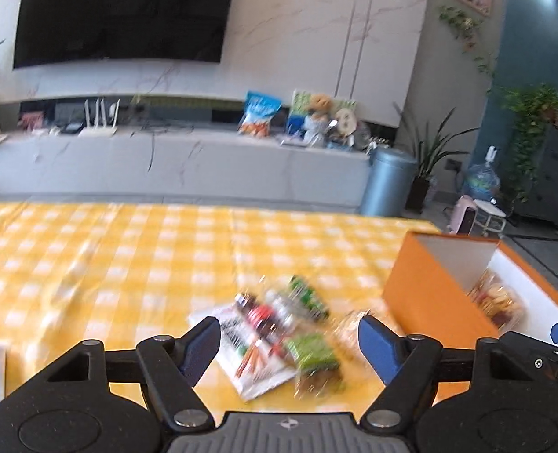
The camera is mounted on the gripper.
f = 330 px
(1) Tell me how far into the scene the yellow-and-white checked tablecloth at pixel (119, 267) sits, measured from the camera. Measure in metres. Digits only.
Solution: 0.416
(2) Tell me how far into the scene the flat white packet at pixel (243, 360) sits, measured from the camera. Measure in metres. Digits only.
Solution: 0.306
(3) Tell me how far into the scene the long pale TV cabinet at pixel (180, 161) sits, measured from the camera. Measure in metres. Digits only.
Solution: 1.492
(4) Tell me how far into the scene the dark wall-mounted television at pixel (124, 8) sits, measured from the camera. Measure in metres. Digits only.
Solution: 1.198
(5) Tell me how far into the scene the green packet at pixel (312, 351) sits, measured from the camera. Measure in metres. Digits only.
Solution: 0.295
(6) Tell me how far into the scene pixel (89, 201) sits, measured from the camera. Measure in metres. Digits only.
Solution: 1.401
